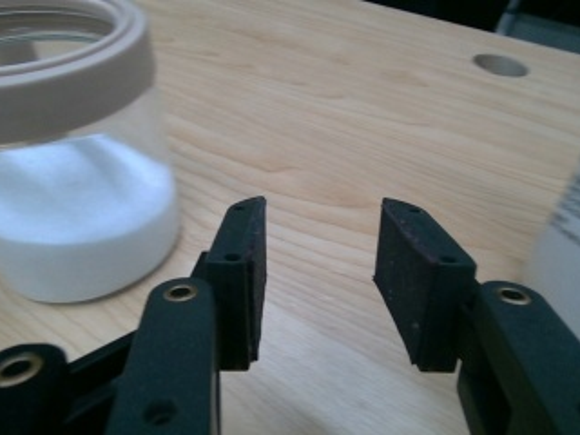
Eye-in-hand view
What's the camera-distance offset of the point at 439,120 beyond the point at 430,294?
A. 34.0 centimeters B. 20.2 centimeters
B. 20.2 centimeters
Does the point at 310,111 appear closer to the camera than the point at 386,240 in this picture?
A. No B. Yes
A. No
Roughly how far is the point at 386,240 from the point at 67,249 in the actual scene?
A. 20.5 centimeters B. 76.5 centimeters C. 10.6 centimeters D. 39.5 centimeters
C. 10.6 centimeters
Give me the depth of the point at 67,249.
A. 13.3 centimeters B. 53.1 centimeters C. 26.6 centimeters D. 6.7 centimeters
A. 13.3 centimeters
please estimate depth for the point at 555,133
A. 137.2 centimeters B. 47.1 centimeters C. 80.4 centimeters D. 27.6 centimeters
D. 27.6 centimeters
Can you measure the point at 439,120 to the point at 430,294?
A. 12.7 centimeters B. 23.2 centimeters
B. 23.2 centimeters
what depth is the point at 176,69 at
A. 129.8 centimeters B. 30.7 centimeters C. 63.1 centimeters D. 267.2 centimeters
B. 30.7 centimeters
